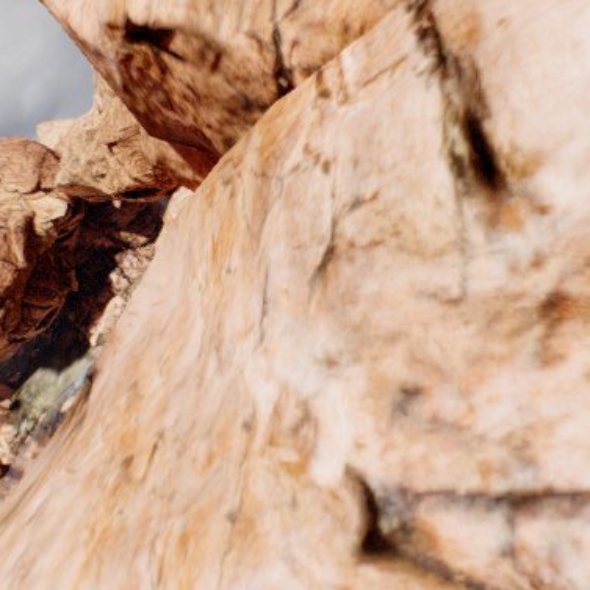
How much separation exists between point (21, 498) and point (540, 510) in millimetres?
9223

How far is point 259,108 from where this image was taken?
30.9 ft

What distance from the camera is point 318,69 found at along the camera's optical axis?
7939 mm

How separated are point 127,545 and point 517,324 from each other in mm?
5067

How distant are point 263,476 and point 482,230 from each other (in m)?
3.29

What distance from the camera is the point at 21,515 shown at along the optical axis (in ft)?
26.8

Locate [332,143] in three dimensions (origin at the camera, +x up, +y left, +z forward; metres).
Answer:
(1.97, -0.46, 6.27)

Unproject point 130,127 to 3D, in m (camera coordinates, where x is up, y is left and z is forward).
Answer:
(23.35, 22.90, 65.08)

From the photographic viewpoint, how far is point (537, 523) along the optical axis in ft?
15.6

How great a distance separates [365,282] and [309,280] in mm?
956

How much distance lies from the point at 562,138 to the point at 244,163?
552cm

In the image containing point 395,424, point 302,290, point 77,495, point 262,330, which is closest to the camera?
point 395,424

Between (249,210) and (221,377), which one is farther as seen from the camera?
(249,210)

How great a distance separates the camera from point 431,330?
16.3ft

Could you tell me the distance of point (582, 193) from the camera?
4032 mm

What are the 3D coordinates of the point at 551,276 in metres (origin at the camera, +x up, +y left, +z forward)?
(0.19, -2.04, 4.27)

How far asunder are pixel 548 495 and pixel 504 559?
67 cm

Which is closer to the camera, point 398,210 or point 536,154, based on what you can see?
point 536,154

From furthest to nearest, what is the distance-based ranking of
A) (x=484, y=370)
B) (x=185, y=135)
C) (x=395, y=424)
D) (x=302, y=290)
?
1. (x=185, y=135)
2. (x=302, y=290)
3. (x=395, y=424)
4. (x=484, y=370)

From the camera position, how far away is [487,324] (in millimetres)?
4668

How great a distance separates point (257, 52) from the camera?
27.0 feet

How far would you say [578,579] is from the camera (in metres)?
4.67

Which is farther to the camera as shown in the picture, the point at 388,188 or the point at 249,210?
the point at 249,210
